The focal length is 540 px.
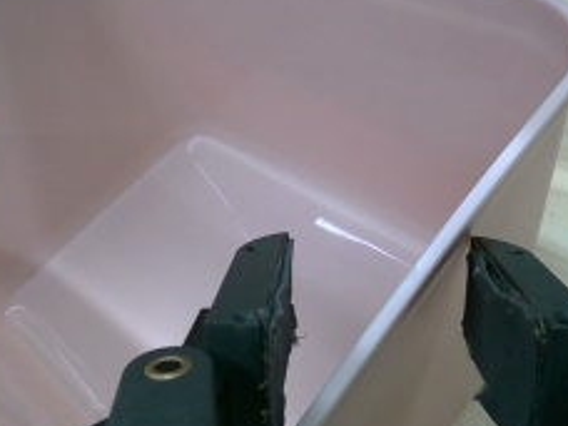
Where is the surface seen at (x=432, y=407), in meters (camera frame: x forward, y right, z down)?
(0.149, 0.043, 0.056)

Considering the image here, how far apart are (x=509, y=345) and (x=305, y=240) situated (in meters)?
0.178

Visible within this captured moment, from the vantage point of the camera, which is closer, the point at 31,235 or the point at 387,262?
the point at 387,262

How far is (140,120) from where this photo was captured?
29.2 cm

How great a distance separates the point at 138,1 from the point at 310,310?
0.157 m

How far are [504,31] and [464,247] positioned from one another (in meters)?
0.088

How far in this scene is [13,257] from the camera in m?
0.268

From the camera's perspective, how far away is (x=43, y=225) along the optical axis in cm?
27.4

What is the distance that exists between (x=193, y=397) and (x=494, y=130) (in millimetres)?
148

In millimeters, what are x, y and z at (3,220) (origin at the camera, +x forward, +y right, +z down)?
(259, -127, 4)

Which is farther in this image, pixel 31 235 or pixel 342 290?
pixel 31 235

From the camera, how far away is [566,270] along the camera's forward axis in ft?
0.695

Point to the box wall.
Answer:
(514, 155)

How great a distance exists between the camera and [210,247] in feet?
0.869

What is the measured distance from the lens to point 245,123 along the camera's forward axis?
0.924ft

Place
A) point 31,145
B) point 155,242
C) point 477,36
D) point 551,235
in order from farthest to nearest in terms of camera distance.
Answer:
point 155,242, point 31,145, point 551,235, point 477,36

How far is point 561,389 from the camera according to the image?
0.068 m

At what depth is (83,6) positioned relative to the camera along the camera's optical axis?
0.247 meters
